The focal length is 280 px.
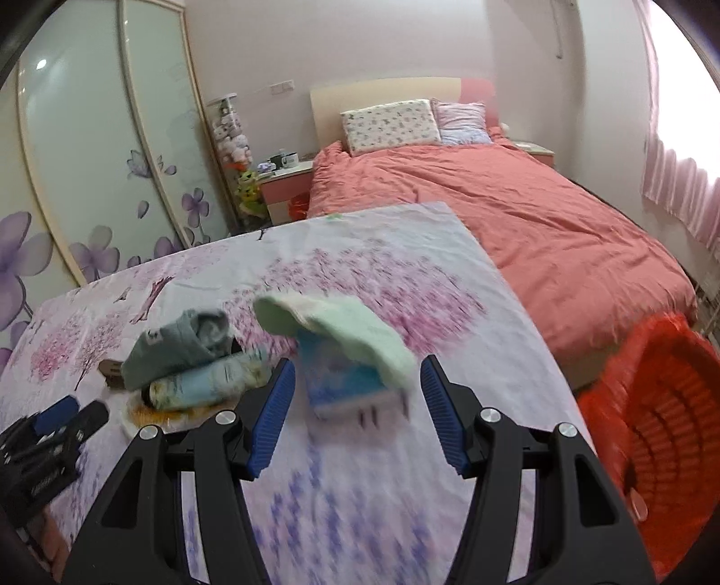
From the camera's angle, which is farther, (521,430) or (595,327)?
(595,327)

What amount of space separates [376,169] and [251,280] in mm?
1348

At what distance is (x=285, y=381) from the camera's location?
10.5 cm

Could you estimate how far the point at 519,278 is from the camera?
60.4 centimetres

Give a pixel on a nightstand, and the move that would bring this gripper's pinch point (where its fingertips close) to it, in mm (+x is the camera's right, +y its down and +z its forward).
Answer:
(288,180), offset (-503, -833, 1670)

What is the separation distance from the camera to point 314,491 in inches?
5.22

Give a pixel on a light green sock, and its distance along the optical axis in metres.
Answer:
[342, 333], 0.160 metres

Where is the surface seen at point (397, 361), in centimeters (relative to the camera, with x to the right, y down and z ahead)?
(2.1, 3.9, 15.4)

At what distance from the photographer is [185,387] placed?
17.1cm

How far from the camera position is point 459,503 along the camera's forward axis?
0.114m

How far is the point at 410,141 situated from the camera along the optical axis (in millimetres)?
1721

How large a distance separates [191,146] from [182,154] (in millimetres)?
172

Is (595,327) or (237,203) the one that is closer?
(595,327)

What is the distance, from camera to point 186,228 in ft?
4.971

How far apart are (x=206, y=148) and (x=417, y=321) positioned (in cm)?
231.4

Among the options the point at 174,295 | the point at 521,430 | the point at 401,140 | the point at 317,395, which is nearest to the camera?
the point at 521,430

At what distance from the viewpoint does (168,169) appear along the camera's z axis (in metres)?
1.295

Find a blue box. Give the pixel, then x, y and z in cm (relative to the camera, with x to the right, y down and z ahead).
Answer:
(344, 386), at (-0.9, 5.7, 16.4)

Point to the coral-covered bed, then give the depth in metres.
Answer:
[517, 216], 0.885 metres

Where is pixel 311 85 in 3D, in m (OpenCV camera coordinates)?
(-0.367, -1.596, 1.670)

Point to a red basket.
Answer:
(661, 414)

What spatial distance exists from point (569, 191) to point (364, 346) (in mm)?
1451
